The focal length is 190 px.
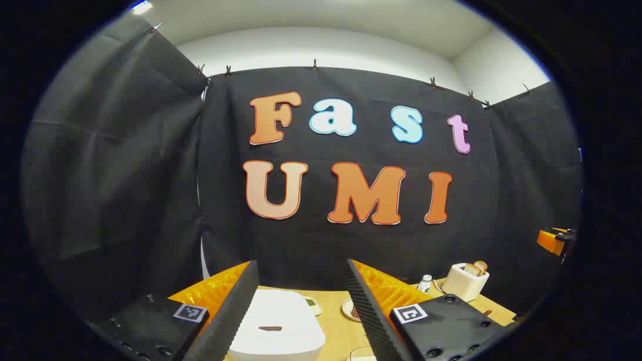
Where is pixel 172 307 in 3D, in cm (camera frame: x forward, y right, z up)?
(4.9, -7.0, -7.1)

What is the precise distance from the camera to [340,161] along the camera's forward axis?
0.858 meters

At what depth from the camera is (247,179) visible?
86.7cm

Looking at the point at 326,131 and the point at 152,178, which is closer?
the point at 152,178

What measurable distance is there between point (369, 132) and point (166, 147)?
94.8 cm

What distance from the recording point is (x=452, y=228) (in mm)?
777

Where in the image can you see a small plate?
(349, 310)

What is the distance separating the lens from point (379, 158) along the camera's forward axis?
847 mm

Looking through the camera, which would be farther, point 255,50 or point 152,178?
point 255,50

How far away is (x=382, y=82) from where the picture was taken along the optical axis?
870 millimetres

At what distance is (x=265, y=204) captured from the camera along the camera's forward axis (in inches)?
33.59

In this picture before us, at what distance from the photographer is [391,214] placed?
0.817m

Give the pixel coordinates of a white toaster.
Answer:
[466, 280]

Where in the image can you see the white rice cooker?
[277,338]

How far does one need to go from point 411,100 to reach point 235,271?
3.601ft

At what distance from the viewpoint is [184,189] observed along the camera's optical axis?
75.6 centimetres

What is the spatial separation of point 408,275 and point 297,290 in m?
0.556

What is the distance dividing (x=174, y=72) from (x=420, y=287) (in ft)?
5.131

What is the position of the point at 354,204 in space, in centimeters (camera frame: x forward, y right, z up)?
(83.1, 15.4, -12.2)
